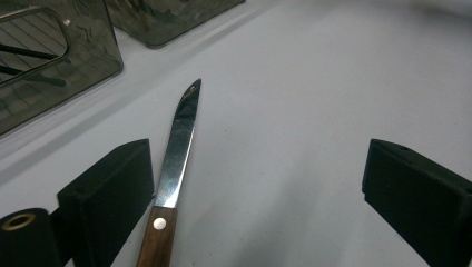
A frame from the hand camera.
The camera is separated from the handle located at 156,247 by 11 centimetres.
From the viewpoint of this photo, the blade is 15 centimetres away.
